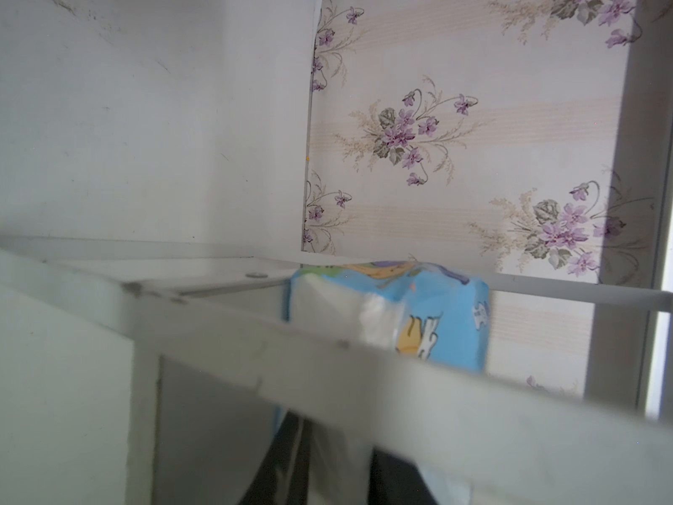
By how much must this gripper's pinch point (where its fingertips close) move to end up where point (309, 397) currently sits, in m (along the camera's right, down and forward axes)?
(-0.003, -0.029, -0.052)

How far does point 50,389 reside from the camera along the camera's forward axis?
17.0cm

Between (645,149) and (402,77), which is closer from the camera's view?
(645,149)

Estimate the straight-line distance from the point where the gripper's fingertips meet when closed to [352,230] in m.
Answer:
0.334

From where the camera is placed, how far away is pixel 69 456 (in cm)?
18.1

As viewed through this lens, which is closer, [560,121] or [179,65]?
[179,65]

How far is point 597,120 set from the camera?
0.291 metres

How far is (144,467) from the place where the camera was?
0.063m

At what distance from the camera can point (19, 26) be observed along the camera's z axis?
145 millimetres

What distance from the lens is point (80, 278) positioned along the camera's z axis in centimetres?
7.1

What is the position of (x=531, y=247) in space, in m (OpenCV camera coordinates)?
(0.222, -0.006, 0.325)

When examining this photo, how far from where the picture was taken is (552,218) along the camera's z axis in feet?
1.033

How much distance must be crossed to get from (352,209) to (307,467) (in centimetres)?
35.9

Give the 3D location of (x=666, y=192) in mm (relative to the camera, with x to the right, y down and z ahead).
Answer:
(286, -49, 249)

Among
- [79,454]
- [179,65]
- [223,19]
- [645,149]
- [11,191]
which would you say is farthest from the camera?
[645,149]

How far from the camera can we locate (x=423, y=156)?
36.8 cm

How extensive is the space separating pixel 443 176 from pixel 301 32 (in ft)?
0.819

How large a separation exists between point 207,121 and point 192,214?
7.9 centimetres

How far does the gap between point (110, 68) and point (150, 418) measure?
21.7 cm

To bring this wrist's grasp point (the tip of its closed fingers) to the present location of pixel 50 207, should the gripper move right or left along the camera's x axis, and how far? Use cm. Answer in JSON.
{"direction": "left", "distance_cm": 16.6}

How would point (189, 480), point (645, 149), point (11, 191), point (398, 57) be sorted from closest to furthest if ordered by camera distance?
point (189, 480)
point (11, 191)
point (645, 149)
point (398, 57)

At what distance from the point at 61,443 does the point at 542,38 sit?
52.9 cm

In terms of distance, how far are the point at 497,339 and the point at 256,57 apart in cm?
40.1

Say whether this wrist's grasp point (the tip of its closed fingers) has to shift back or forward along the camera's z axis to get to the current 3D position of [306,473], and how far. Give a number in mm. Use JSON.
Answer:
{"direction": "back", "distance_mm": 18}

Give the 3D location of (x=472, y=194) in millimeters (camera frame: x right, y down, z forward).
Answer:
(166, -66, 348)

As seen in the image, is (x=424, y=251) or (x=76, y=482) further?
(x=424, y=251)

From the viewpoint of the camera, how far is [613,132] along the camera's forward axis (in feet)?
0.939
